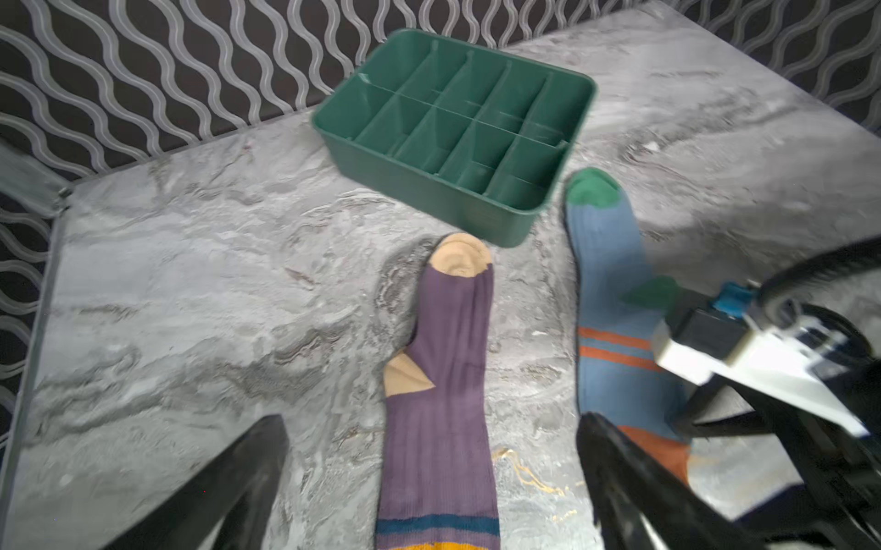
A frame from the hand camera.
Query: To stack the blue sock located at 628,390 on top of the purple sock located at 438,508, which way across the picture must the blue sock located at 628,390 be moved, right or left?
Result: left
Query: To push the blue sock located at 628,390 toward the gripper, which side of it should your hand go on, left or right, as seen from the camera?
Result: right
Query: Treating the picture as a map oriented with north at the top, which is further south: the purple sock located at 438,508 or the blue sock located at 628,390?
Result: the purple sock
